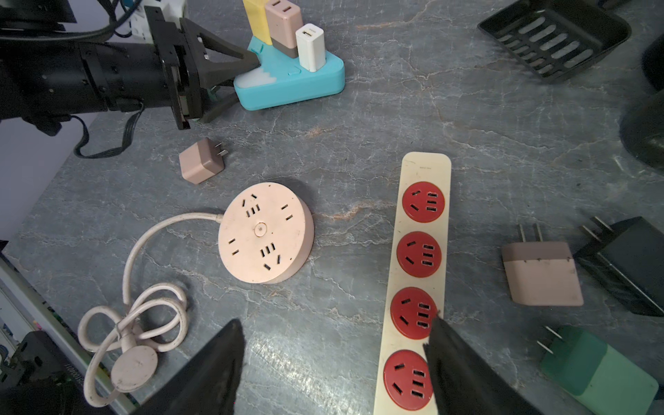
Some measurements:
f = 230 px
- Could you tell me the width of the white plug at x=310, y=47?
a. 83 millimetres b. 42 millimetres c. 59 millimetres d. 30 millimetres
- d
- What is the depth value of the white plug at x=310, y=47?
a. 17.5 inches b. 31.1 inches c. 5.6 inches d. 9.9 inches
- d
